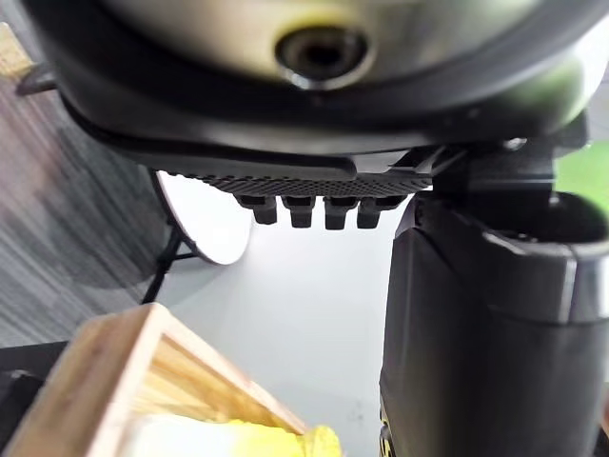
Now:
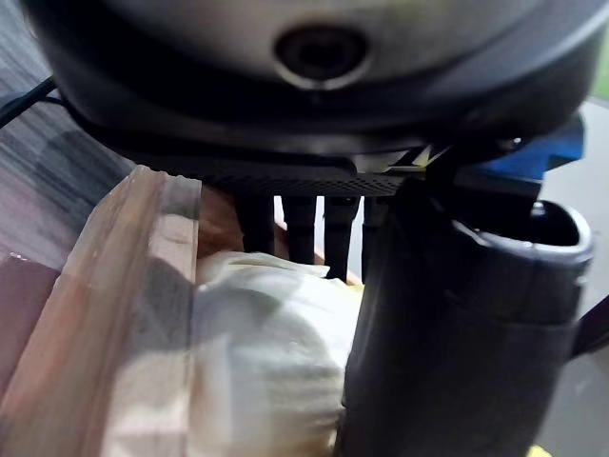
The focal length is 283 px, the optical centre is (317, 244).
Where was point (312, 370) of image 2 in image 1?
out of view
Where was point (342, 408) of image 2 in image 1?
out of view
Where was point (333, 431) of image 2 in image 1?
out of view
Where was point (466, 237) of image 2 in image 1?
on the gripper
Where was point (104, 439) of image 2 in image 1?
out of view
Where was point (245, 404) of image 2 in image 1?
out of view
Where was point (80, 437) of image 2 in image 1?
out of view
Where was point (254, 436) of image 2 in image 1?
out of view
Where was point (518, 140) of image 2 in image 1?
on the gripper
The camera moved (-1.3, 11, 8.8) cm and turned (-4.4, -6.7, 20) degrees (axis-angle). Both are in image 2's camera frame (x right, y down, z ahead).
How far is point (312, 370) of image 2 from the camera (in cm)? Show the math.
Match in image 1: out of view, so can't triangulate
Estimated depth ≈ 9.7 cm
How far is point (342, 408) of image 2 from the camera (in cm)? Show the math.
Match in image 1: out of view, so can't triangulate
Estimated depth ≈ 8.7 cm
